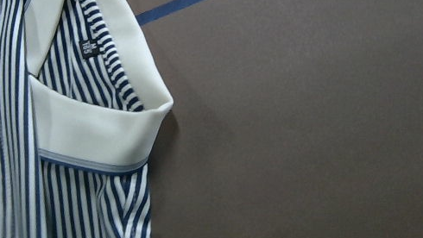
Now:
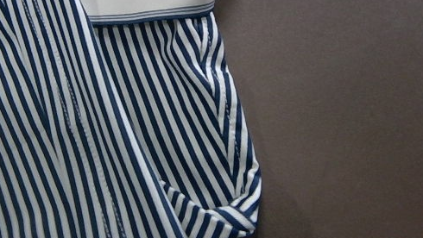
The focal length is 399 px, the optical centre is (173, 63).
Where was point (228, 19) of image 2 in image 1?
[160, 172]
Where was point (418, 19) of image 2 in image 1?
[330, 212]
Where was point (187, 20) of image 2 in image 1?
[116, 177]
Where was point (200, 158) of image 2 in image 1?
out of view
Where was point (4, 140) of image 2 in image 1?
out of view
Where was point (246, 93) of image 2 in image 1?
out of view
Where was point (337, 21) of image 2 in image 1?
[255, 198]
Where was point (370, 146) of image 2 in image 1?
out of view
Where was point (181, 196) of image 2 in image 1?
out of view
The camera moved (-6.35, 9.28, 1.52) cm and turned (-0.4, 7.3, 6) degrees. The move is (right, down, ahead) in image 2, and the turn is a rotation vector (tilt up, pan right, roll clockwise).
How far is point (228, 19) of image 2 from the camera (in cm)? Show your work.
In image 1: (160, 172)
Lens distortion: small
With the camera's turn undone = (160, 172) rotated by (0.4, -7.3, -6) degrees = (120, 174)
Disparity in y = 174 - 19 = 155 px
Pixels from centre = 174 - 63 = 111 px
Depth = (focal length * move down - pixels from centre * move ahead) / disparity = (399 * 9.28 - 111 * 1.52) / 155 = (3702.72 - 168.72) / 155 = 3534 / 155 = 22.8 cm
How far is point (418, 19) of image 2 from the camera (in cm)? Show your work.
In image 1: (330, 212)
Lens distortion: small
With the camera's turn undone = (330, 212) rotated by (0.4, -7.3, -6) degrees = (287, 189)
Disparity in y = 189 - 19 = 170 px
Pixels from centre = 189 - 63 = 126 px
Depth = (focal length * move down - pixels from centre * move ahead) / disparity = (399 * 9.28 - 126 * 1.52) / 170 = (3702.72 - 191.52) / 170 = 3511.2 / 170 = 20.7 cm
